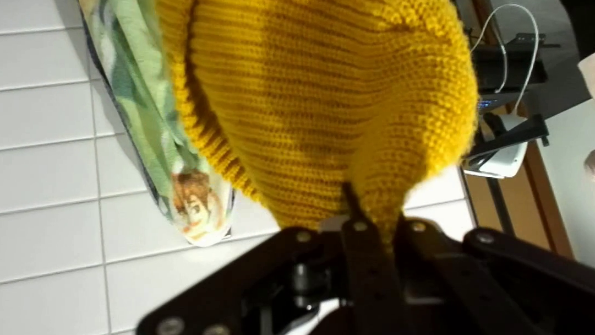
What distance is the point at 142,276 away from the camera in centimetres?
44.0

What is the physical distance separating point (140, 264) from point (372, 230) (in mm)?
383

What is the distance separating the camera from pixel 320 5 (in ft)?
0.527

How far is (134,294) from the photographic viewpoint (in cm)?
43.4

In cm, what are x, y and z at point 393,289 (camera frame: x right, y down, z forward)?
(2.2, 2.8, 9.1)

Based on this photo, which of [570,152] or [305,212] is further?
[570,152]

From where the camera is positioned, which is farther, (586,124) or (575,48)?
(586,124)

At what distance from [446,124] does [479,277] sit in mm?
66

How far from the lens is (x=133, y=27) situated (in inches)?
14.74

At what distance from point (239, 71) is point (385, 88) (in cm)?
5.9

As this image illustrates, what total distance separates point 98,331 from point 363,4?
1.395 ft

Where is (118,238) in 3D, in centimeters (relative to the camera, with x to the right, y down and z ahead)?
(-20.0, 7.9, 44.7)

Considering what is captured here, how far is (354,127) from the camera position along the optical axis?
0.159m

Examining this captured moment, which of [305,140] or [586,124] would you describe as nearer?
[305,140]

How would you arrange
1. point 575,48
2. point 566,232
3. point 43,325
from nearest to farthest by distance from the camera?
point 43,325 → point 575,48 → point 566,232

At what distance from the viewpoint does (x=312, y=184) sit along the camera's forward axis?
159mm

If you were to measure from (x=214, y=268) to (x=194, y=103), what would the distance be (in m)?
0.313

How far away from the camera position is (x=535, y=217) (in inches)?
82.17

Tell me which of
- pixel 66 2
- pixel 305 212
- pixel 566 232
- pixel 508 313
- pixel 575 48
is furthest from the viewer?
pixel 566 232

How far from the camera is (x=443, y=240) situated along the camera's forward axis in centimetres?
12.2

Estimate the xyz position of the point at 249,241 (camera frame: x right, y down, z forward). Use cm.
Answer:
(-5.6, 8.6, 46.7)

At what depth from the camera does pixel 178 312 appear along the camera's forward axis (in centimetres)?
8.9

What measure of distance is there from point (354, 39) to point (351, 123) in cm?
3.2
